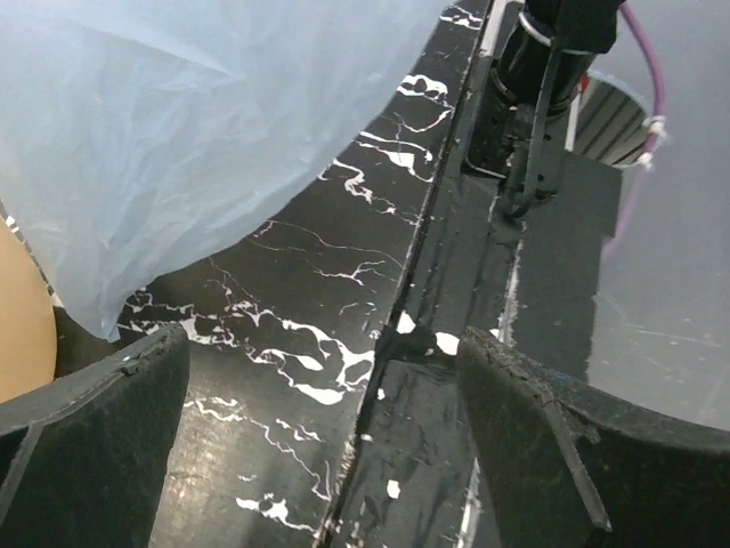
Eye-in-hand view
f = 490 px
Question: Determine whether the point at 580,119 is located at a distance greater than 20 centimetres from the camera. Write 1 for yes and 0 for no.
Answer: 1

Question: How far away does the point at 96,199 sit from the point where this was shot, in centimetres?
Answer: The point at 96,199 sits about 18.6 centimetres away.

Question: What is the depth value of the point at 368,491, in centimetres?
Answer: It's roughly 25.7 centimetres from the lens.

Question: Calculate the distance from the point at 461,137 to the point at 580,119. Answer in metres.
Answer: About 0.104 metres apart.

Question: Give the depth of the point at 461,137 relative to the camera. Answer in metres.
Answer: The depth is 0.375 metres.

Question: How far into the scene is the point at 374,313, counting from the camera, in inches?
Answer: Roughly 11.9 inches.

